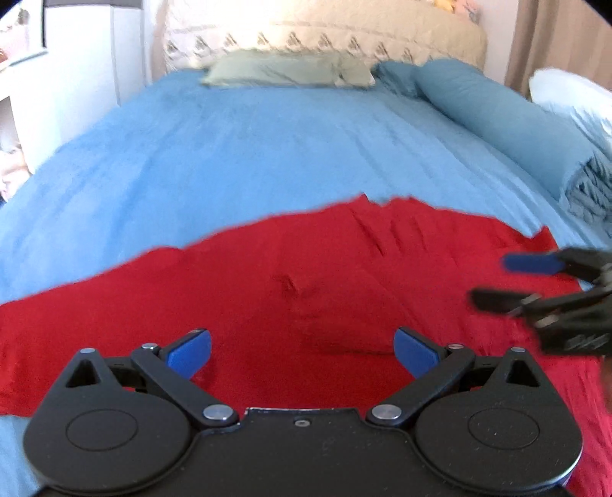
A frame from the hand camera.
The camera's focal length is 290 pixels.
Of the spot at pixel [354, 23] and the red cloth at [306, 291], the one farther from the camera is the spot at pixel [354, 23].
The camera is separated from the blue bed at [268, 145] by 495 mm.
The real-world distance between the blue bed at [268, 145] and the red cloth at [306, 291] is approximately 346 mm.
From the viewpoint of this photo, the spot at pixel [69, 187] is 360 mm away.
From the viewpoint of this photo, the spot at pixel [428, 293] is 259 mm away.
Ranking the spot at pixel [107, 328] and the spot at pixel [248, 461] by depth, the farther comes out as the spot at pixel [107, 328].
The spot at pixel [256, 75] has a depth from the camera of 922 mm.
